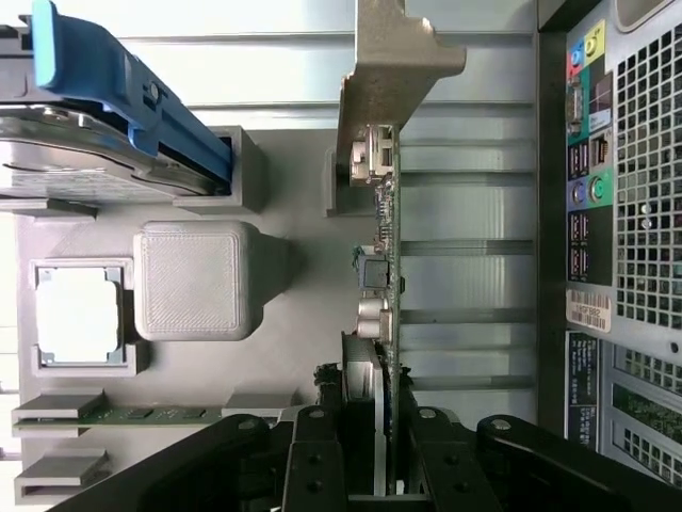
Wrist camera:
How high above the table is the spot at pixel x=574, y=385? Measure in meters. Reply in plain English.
It's 0.015 m up.
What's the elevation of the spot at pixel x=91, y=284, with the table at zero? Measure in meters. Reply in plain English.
It's 0.024 m up.
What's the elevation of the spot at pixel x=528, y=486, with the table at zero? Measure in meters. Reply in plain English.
It's 0.152 m up.
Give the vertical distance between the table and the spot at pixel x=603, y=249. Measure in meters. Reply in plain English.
It's 0.046 m up.
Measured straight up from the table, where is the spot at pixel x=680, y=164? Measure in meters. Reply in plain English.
Its height is 0.089 m.
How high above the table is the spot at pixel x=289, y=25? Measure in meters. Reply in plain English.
Its height is 0.000 m.
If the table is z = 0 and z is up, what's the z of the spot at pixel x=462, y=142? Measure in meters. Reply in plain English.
It's 0.000 m up.
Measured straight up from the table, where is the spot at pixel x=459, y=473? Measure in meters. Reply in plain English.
Its height is 0.164 m.
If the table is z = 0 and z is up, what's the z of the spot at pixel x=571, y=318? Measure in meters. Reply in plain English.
Its height is 0.021 m.
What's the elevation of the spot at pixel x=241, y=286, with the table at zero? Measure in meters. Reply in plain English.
Its height is 0.146 m.
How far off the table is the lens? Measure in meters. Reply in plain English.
The camera is at 0.243 m.
